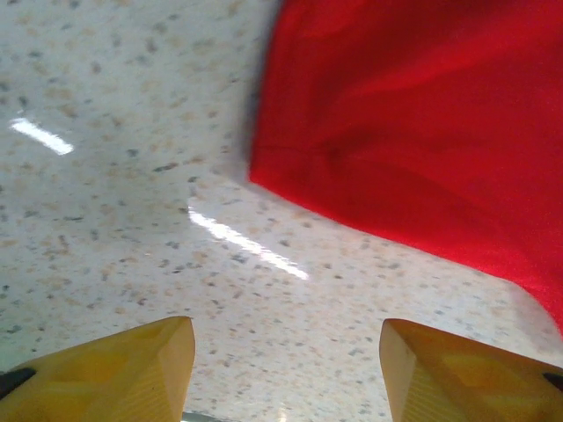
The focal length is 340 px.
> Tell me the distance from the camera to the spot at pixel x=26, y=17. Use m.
0.079
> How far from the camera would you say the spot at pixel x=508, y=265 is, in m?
0.158
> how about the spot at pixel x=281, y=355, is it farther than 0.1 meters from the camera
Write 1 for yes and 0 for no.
1
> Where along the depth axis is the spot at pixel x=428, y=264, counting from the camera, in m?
0.152
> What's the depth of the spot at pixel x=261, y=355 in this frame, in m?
0.157
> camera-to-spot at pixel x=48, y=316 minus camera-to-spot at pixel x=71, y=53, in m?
0.035
